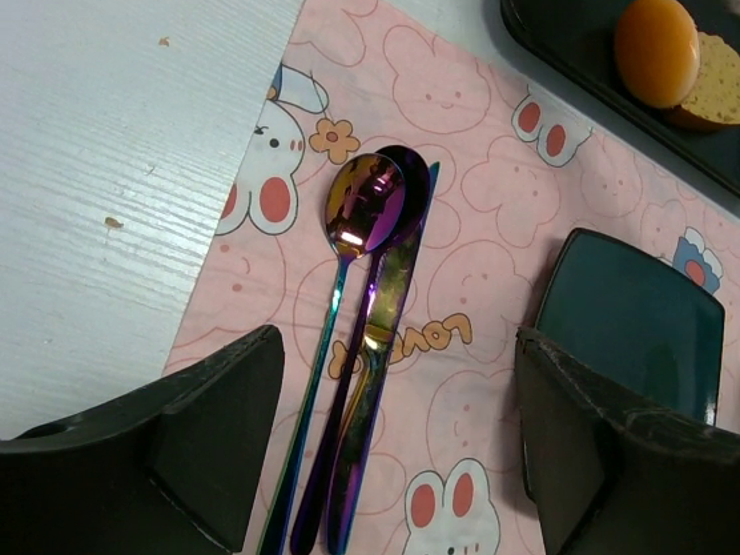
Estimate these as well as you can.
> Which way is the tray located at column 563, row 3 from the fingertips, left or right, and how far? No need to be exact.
Right: 112 mm
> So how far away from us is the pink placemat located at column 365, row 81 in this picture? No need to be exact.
About 292 mm
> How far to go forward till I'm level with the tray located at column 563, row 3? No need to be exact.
About 318 mm
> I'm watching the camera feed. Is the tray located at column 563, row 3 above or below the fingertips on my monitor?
Above
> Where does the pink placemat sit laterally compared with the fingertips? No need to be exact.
Left: 24 mm
